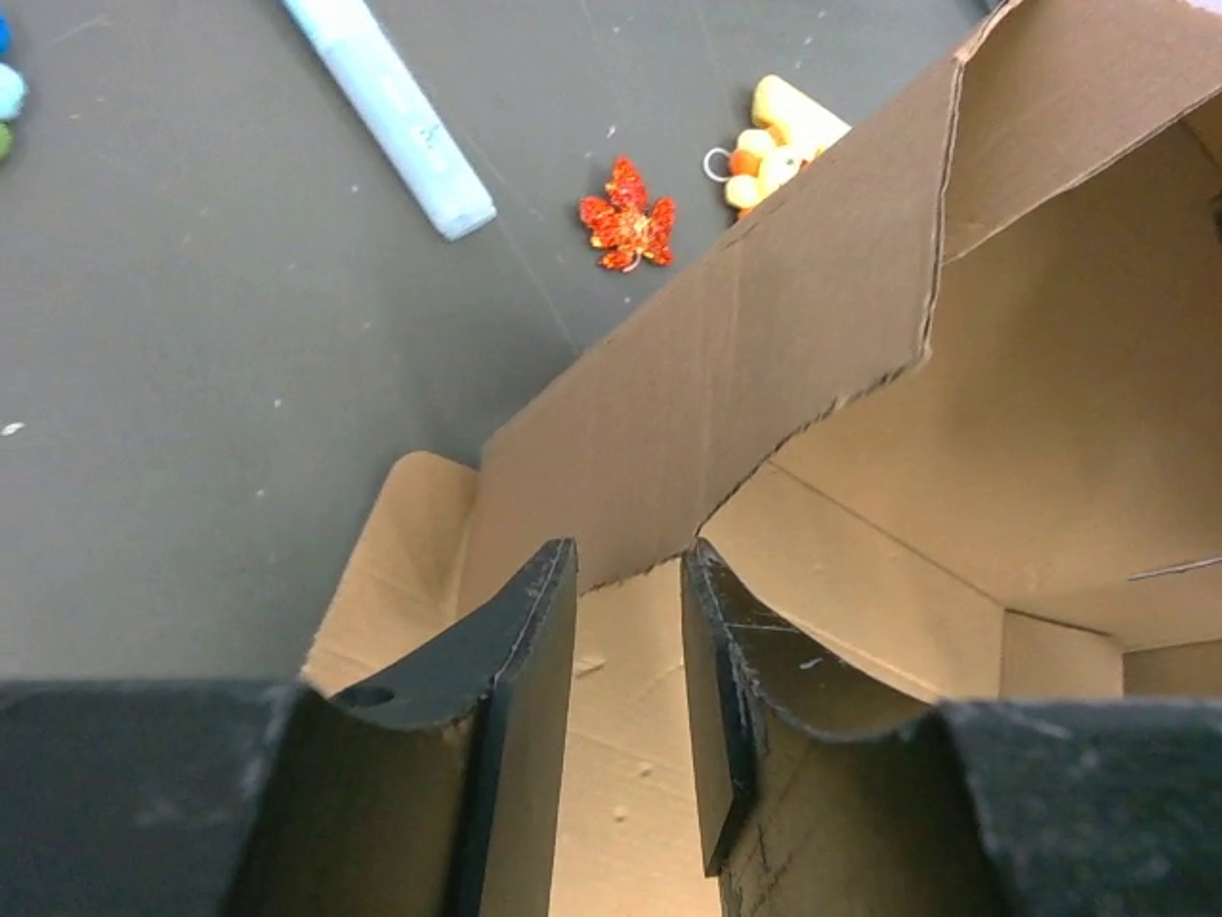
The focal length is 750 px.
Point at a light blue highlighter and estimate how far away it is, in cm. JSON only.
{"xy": [340, 29], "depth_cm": 24.3}
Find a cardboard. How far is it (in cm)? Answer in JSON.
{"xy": [927, 396], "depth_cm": 24.9}
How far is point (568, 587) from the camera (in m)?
0.128
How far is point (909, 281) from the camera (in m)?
0.111
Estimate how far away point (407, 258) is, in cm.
25.4
